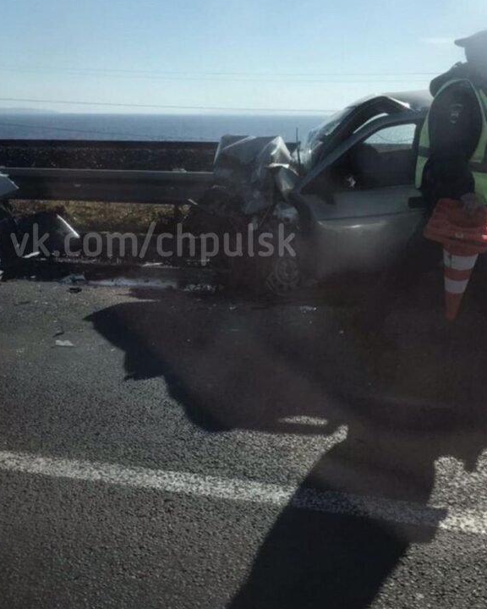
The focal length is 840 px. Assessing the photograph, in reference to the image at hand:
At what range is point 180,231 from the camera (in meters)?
8.36

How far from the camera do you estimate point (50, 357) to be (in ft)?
17.9

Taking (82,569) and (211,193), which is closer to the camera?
(82,569)

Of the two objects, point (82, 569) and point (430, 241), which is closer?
point (82, 569)

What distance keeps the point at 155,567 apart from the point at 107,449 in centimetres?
106

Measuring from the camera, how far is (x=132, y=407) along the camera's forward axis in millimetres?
4573

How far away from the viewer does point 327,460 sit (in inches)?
153

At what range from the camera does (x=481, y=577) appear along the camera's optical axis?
9.75 feet

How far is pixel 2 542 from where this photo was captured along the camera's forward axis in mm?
3272

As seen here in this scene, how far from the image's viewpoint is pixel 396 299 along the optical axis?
5.67 metres

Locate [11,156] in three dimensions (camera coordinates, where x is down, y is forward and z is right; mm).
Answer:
(-2540, 14330, -3993)

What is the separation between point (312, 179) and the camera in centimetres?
631

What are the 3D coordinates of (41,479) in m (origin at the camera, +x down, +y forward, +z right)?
(0.78, 3.77, -0.90)

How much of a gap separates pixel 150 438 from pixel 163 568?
114 centimetres

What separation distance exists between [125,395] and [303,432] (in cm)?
113

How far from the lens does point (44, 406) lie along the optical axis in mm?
4610

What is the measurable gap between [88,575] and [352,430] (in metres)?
1.64

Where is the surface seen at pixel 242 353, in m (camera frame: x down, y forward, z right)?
(0.32, 5.52, -0.01)

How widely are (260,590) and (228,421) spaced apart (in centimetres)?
147

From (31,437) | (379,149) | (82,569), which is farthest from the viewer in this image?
(379,149)

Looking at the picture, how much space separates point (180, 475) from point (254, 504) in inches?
17.2

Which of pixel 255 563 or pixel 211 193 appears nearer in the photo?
pixel 255 563

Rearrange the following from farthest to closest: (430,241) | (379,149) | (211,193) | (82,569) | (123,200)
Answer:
(123,200) > (211,193) > (379,149) > (430,241) > (82,569)
